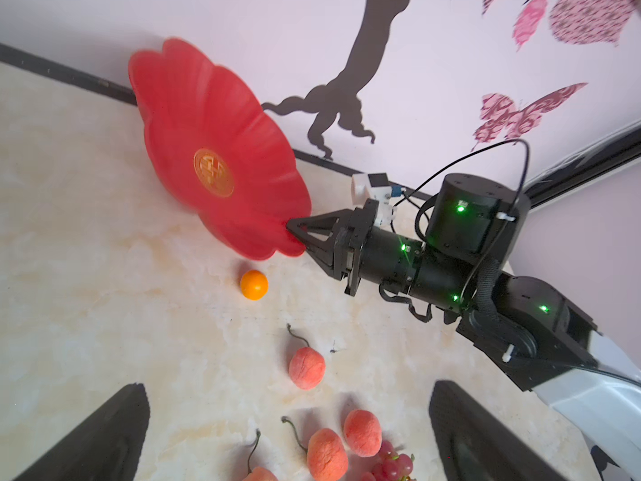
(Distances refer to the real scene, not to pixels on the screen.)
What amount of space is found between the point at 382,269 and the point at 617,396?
0.611 feet

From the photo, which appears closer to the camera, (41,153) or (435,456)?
(41,153)

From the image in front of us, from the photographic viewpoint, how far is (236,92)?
0.367 m

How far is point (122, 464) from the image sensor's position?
0.264 ft

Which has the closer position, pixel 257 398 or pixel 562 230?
pixel 257 398

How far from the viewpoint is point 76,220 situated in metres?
0.281

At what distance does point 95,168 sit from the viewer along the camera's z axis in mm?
311

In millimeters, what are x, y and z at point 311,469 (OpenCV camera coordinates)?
(-11, 209, 305)

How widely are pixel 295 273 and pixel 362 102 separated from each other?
293 mm

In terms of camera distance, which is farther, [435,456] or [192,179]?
[435,456]

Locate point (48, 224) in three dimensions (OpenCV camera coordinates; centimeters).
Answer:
(-26.7, -1.4, 26.6)

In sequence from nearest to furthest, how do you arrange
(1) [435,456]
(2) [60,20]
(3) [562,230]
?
(2) [60,20] → (1) [435,456] → (3) [562,230]

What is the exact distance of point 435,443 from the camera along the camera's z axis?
17.20 inches

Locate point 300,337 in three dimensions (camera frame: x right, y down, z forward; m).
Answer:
(-0.026, 0.109, 0.370)

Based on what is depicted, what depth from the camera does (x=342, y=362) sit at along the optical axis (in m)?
0.403

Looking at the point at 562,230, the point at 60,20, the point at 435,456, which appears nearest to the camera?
the point at 60,20

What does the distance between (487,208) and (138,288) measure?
0.336m

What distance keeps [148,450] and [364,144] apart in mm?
533

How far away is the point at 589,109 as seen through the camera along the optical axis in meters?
0.636

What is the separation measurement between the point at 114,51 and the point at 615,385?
587 mm

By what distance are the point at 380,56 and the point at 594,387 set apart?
421 millimetres

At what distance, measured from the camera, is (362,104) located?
511 mm

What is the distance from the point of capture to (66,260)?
0.264 metres
